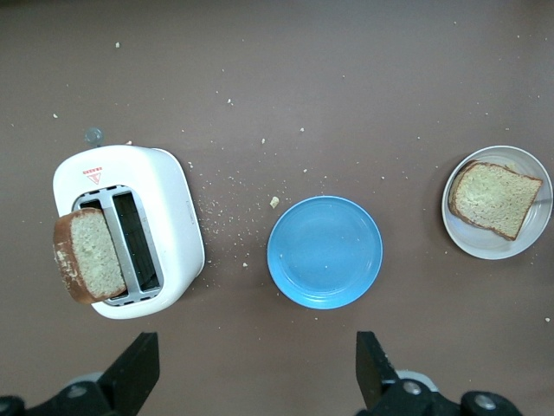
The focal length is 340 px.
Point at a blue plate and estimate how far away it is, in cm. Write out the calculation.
Location: (325, 244)
Opposite edges: (267, 252), (382, 252)
Span in the image = 382 - 267 = 115 px
Actual span: about 19.7 cm
Depth = focal length * actual span / span in the image = 340 * 19.7 / 115 = 58.2 cm
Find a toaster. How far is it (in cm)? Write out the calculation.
Location: (137, 184)
Opposite edges: (105, 147), (160, 309)
Span in the image = sqrt((160 - 105)^2 + (309 - 147)^2) = 171 px
Actual span: about 21.4 cm
Depth = focal length * actual span / span in the image = 340 * 21.4 / 171 = 42.5 cm
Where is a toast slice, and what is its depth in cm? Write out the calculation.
Location: (491, 197)
Opposite edges: (453, 180), (528, 211)
Span in the image = sqrt((528 - 453)^2 + (211 - 180)^2) = 81 px
Actual span: about 14.0 cm
Depth = focal length * actual span / span in the image = 340 * 14.0 / 81 = 58.8 cm
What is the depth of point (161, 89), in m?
0.55
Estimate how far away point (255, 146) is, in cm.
56.8
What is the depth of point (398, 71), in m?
0.56
